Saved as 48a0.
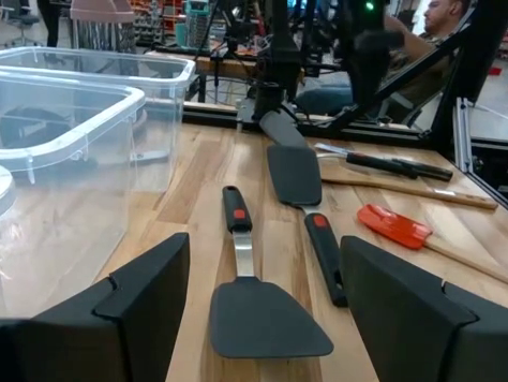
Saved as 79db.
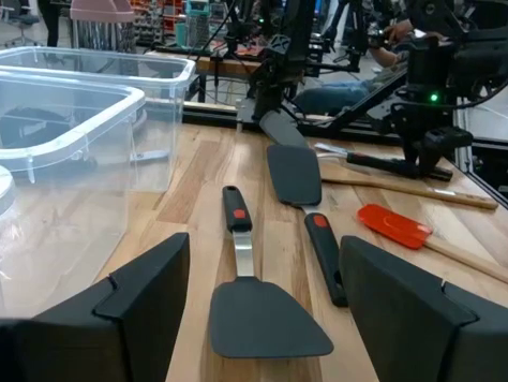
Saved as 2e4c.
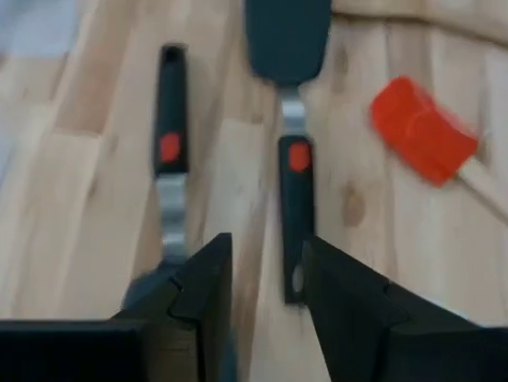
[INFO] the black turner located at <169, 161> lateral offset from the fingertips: left: 5.7 cm
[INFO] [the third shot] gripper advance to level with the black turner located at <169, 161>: 13.2 cm
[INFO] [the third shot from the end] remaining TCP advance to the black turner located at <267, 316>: 11.4 cm
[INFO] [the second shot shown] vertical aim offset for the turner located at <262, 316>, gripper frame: down: 11.4 cm
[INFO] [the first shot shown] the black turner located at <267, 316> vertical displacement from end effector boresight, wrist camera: down: 11.4 cm
